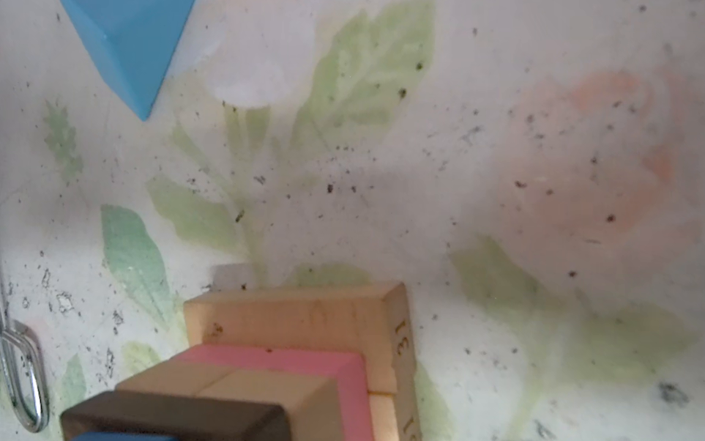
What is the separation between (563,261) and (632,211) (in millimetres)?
18

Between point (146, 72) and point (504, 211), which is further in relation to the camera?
point (146, 72)

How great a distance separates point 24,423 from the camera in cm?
24.2

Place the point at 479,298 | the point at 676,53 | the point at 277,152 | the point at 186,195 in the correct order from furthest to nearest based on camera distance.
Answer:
the point at 186,195 → the point at 277,152 → the point at 479,298 → the point at 676,53

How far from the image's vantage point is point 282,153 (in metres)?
0.153

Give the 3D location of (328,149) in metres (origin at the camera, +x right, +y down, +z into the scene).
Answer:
(-0.008, -0.019, 0.145)

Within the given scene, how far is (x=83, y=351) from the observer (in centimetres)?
21.5

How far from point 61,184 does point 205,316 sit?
0.343ft

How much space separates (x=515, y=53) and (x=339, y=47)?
0.048 metres

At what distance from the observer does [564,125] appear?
0.116 meters

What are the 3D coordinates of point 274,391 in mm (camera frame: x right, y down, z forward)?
(-18, 36, 111)

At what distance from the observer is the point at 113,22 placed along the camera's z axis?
0.145 metres

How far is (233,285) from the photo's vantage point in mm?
169

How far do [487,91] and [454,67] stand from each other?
1.0 cm

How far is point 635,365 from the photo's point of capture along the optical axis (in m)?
0.116

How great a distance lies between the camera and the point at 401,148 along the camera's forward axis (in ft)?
0.442

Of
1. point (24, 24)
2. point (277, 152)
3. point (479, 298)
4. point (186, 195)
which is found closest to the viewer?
point (479, 298)

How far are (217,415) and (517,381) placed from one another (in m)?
0.076

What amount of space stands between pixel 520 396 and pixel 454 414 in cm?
1.9

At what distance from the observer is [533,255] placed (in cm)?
12.3

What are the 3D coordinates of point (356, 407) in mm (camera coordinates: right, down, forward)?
(0, 45, 126)

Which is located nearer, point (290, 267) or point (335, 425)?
point (335, 425)
